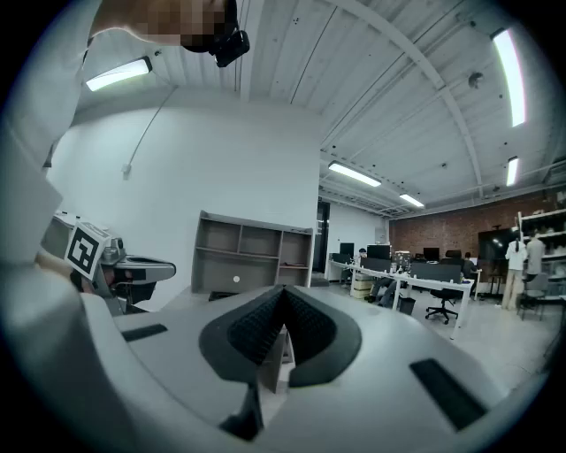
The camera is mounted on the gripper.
What's the z-distance of the spot at pixel (192, 149) from the camera, in inches? Format: JSON
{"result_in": 41.0}

Now determine: the spot at pixel (248, 261) or the spot at pixel (296, 112), which is farther from the camera? Format: JSON
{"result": "spot at pixel (296, 112)"}

What distance separates the spot at pixel (221, 193) from the camera, in inches? Format: JSON
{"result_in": 42.2}

which one closer to camera, the spot at pixel (304, 189) or the spot at pixel (259, 270)? Format: JSON
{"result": "spot at pixel (259, 270)"}

Guess how far the spot at pixel (377, 270) is from the lens. (Unit: inches) Format: JSON
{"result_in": 92.0}

